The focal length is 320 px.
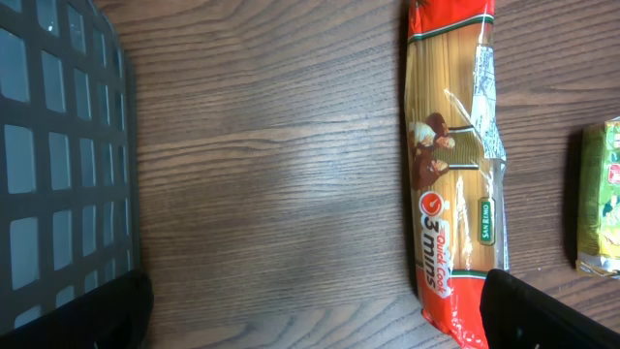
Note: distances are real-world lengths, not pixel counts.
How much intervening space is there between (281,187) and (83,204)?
0.139m

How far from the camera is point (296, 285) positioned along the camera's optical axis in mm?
269

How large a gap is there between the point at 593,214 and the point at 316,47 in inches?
10.56

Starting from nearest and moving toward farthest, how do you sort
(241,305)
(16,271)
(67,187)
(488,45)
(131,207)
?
1. (16,271)
2. (67,187)
3. (488,45)
4. (131,207)
5. (241,305)

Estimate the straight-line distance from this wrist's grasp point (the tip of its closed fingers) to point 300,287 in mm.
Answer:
185

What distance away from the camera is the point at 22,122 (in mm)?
125

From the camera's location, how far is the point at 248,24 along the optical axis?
26.4 centimetres

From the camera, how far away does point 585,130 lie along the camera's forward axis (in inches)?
10.55

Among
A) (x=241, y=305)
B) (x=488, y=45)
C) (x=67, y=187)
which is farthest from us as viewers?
(x=241, y=305)

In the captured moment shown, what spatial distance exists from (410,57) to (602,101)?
19.0 centimetres

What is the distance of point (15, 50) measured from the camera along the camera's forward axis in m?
0.123

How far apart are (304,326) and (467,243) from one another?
0.493ft

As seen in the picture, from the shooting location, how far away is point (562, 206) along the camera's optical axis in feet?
0.927

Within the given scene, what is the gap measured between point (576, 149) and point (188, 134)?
34.5 centimetres

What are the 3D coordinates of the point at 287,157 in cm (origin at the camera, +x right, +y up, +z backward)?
(-2.1, 1.5, -26.7)

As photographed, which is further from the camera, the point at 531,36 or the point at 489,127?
the point at 531,36

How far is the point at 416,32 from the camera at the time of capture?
0.243m

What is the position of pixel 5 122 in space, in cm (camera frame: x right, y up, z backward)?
(-11.5, 2.0, -11.7)

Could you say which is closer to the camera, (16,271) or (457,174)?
(16,271)

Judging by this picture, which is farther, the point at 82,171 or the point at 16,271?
the point at 82,171

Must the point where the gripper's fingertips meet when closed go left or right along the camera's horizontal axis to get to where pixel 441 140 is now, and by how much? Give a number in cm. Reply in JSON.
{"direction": "right", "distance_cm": 9.6}

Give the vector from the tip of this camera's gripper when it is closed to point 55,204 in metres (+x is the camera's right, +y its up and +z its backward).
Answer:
(-0.119, 0.020, -0.051)

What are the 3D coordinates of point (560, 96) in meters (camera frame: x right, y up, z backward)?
(0.224, 0.071, -0.281)

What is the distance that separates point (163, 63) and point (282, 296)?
0.220 m

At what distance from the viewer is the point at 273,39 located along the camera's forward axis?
265 mm

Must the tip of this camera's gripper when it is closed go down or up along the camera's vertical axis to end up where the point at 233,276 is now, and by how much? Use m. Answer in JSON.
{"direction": "down", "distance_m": 0.052}

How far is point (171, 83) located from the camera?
10.27 inches
